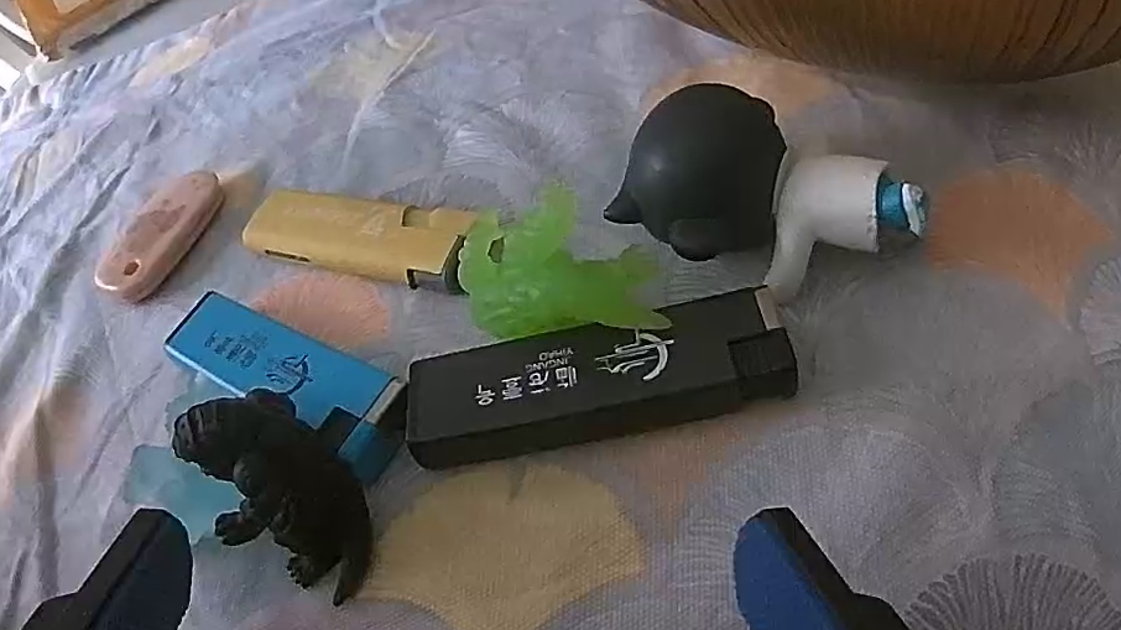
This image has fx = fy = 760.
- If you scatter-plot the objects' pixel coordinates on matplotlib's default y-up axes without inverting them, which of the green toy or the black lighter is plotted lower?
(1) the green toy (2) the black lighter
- 1
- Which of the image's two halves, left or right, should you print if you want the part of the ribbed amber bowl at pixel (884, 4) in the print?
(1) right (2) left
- 1
